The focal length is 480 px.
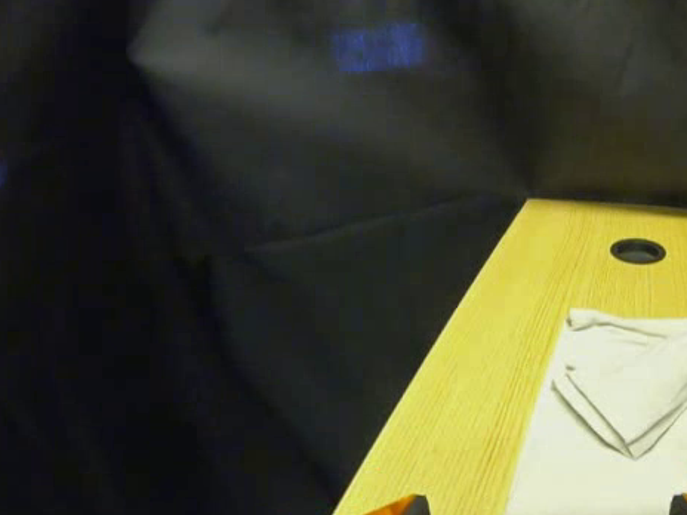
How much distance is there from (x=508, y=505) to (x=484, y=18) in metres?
0.476

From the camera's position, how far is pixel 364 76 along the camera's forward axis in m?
0.496

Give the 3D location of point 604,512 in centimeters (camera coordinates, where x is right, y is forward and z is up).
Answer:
(10.1, 15.1, -12.6)

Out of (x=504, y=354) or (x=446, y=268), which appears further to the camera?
(x=446, y=268)

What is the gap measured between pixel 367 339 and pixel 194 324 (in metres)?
0.247

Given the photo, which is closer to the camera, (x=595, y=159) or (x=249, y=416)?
(x=595, y=159)

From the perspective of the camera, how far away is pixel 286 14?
47.9 cm

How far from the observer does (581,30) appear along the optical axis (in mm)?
381

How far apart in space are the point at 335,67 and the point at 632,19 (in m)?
0.314

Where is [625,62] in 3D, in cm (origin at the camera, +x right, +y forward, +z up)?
(25.6, 38.0, 23.5)

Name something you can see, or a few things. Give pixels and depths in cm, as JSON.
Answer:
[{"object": "yellow wooden table", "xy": [493, 341], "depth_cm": 31.0}]

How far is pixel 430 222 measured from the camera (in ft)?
1.878

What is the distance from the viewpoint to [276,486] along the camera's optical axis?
641mm

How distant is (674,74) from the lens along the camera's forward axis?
35.9cm

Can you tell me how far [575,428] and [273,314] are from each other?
1.635 feet

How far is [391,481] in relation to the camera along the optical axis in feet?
0.696

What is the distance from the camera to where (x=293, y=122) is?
0.537 m

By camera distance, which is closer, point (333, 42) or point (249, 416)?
point (333, 42)
